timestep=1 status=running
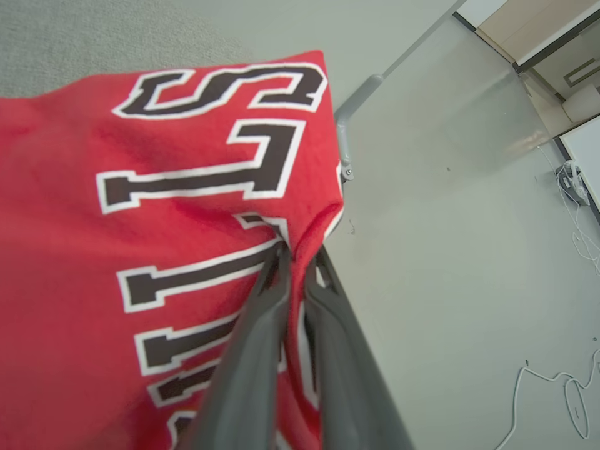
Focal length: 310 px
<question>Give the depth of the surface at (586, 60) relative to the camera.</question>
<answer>130.4 inches.</answer>
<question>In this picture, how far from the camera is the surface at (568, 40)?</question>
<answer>116.2 inches.</answer>
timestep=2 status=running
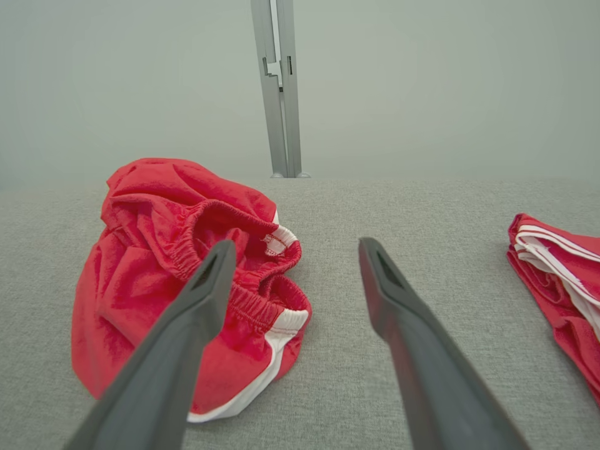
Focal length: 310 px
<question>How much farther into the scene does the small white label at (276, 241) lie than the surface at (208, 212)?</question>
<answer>2.1 inches.</answer>
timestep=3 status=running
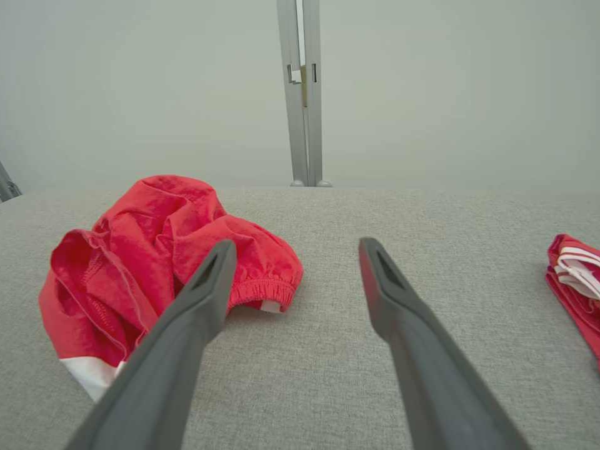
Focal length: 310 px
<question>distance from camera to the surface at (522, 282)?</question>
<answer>10.8 inches.</answer>
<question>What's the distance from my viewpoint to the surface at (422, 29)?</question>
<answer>22.3 inches.</answer>
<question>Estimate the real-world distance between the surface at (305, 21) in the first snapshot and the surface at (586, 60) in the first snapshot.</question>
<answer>170.8 inches.</answer>
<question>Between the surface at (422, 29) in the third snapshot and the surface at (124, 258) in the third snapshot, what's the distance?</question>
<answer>24.8 inches.</answer>
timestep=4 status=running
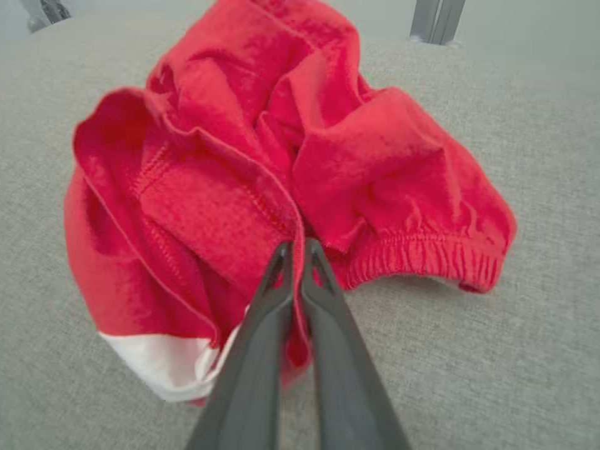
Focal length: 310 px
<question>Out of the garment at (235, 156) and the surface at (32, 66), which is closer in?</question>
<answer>The garment at (235, 156).</answer>
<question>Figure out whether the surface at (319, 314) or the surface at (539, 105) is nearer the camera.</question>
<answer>The surface at (319, 314).</answer>
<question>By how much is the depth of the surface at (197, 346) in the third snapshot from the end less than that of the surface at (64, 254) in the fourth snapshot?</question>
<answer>4.0 inches.</answer>
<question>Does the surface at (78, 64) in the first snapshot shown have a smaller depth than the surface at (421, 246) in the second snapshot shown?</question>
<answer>Yes.</answer>
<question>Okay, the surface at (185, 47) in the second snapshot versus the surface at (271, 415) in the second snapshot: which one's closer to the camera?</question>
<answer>The surface at (271, 415) in the second snapshot.</answer>
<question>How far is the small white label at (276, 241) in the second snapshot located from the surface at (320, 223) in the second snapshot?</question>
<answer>3.4 inches.</answer>
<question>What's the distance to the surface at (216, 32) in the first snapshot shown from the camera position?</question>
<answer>11.8 inches.</answer>
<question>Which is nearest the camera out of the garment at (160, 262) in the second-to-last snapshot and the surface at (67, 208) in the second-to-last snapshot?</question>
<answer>The garment at (160, 262) in the second-to-last snapshot.</answer>
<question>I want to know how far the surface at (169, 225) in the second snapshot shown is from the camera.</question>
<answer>7.9 inches.</answer>
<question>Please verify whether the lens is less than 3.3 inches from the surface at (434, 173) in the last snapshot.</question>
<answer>No.</answer>
